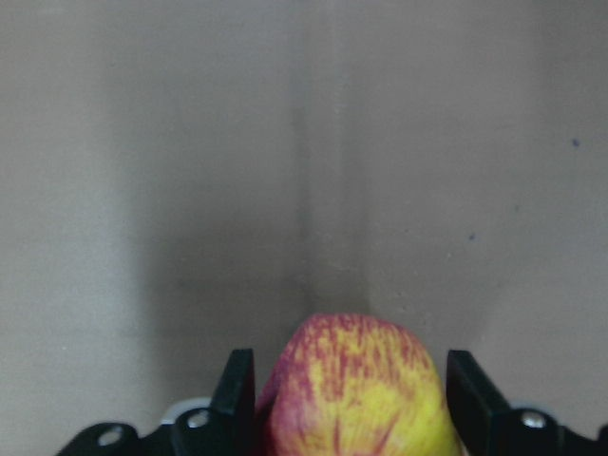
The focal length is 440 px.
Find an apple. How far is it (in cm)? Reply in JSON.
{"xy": [353, 389], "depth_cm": 11.5}
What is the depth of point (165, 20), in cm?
15.8
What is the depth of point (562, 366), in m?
0.166
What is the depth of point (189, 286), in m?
0.173
